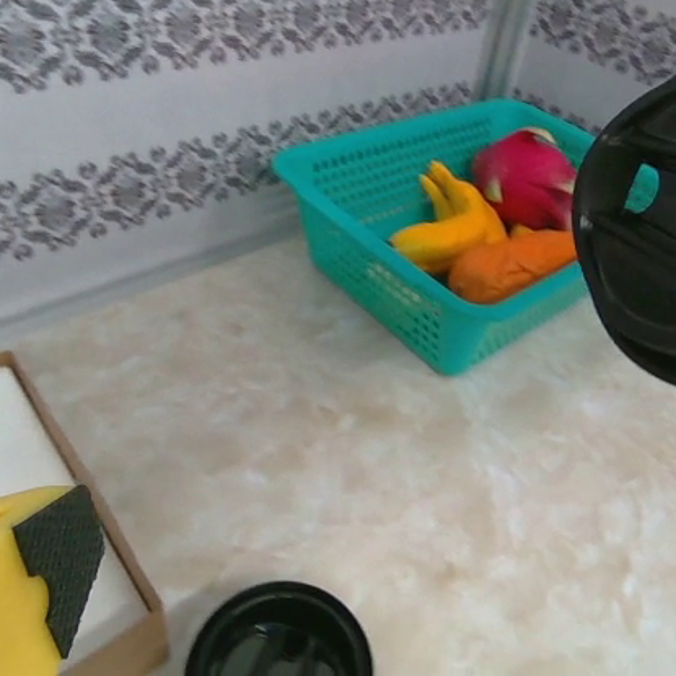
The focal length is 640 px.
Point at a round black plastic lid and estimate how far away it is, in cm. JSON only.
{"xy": [285, 627], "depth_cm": 33.1}
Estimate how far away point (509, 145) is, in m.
0.67
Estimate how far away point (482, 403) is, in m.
0.51
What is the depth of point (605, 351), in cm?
58.6
